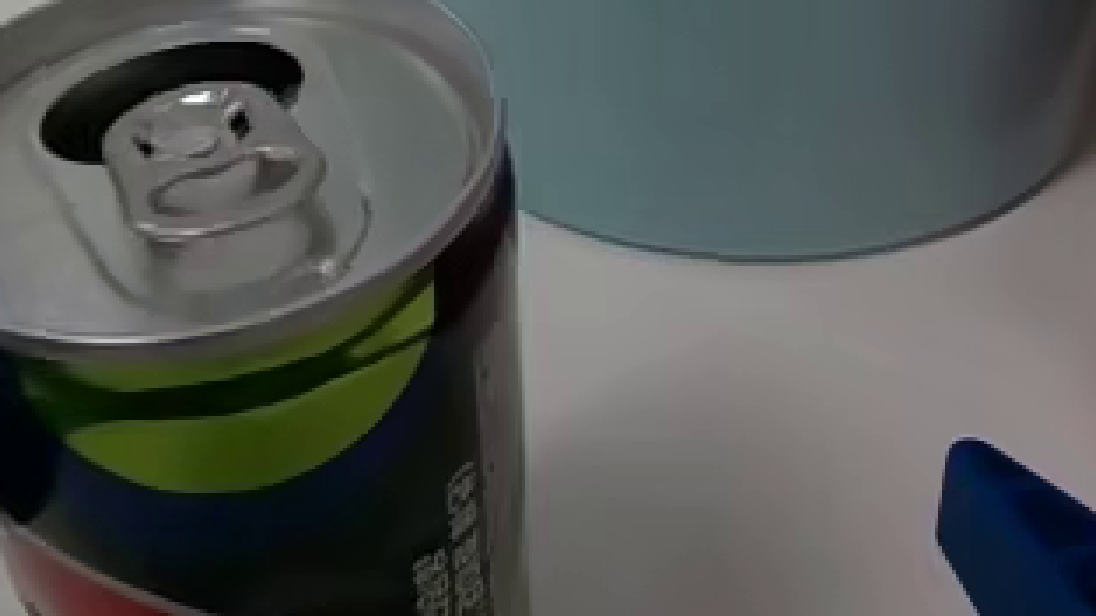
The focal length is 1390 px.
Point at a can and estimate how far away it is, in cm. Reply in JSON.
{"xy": [225, 519], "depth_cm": 10.4}
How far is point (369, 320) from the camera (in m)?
0.10
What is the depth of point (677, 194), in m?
0.24
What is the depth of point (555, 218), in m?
0.26
